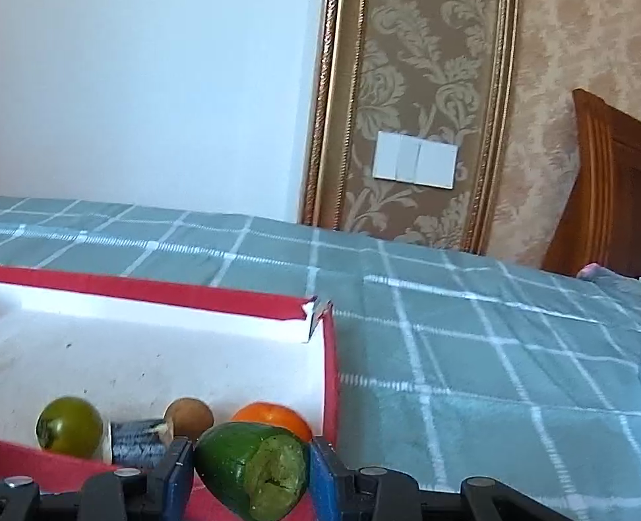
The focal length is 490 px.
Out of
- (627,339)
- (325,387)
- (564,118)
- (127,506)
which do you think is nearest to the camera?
(127,506)

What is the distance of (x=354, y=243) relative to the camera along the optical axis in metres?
0.653

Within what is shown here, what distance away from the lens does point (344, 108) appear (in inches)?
33.62

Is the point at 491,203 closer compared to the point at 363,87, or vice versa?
the point at 363,87

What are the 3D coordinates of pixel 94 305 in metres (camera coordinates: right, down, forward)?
(-0.171, 0.031, 0.347)

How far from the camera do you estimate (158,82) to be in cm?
84.2

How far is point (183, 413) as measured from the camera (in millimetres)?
236

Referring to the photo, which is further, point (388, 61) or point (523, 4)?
point (523, 4)

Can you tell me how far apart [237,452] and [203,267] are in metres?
0.389

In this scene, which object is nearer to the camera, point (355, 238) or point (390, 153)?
point (355, 238)

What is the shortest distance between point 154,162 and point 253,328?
0.634 m

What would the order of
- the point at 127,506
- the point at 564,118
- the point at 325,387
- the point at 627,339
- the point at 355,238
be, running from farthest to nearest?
the point at 564,118 → the point at 355,238 → the point at 627,339 → the point at 325,387 → the point at 127,506

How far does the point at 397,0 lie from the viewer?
2.694 ft

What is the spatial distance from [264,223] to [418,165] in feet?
1.312

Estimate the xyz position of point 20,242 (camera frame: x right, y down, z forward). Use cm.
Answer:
(-34.0, -3.1, 49.3)

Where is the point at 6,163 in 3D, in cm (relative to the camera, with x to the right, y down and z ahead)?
(-58.9, -20.9, 80.2)

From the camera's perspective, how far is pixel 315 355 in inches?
13.34

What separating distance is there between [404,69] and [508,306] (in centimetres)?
52.8

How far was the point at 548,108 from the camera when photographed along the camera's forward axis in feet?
3.368

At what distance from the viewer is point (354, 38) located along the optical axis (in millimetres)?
817

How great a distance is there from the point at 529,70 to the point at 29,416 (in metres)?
1.114

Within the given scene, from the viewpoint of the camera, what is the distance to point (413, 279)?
55.7 centimetres

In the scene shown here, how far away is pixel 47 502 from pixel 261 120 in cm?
89.8
